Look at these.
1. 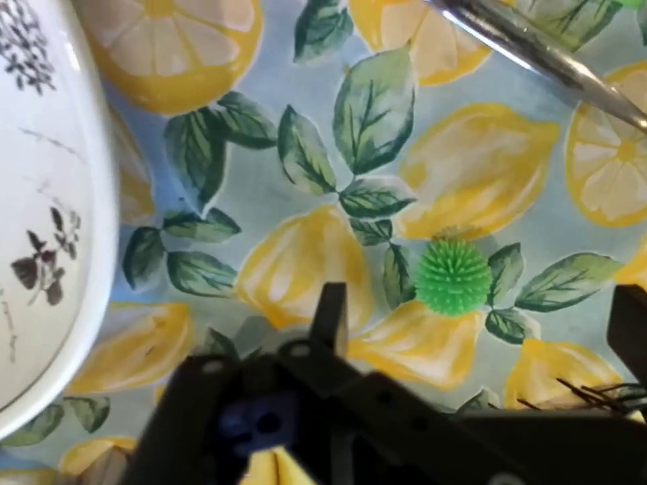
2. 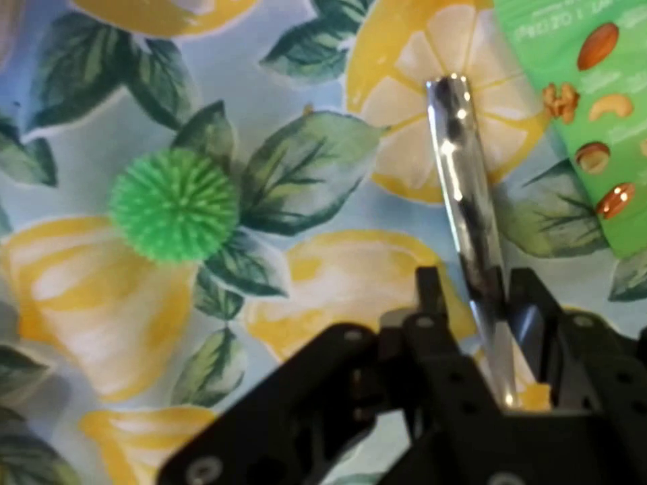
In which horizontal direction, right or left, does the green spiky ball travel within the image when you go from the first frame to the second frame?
Left.
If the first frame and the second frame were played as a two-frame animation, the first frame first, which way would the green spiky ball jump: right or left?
Left.
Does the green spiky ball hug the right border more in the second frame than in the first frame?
No.
